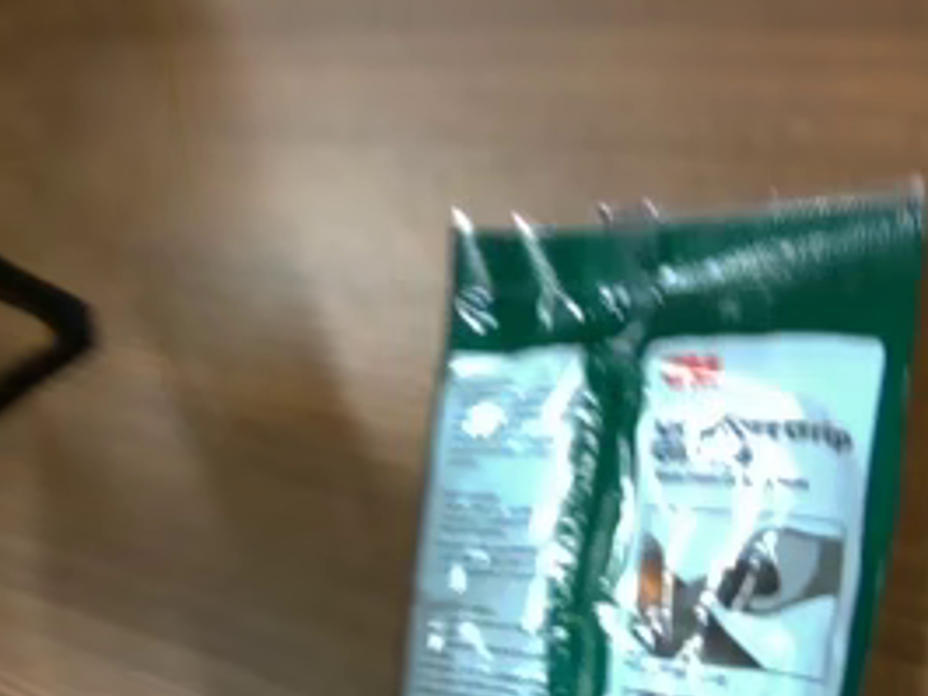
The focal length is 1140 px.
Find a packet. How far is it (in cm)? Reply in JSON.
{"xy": [663, 452], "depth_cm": 30.7}
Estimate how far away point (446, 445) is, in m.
0.353
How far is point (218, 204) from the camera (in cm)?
42.5
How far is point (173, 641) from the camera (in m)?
0.399
